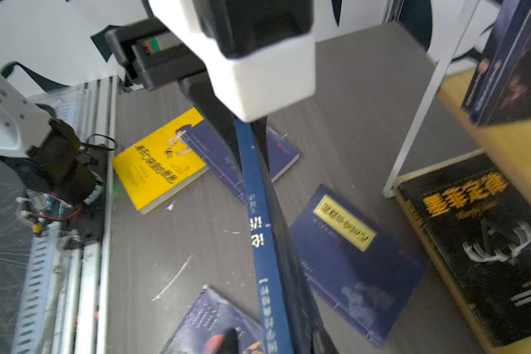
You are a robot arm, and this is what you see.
1. Suppose a toy car drives from the outermost navy book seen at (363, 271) straight to the photo's right side. Does it have to cross the middle of the photo?
no
2. Which side of the frame, left or right, is free of the outermost navy book?
left
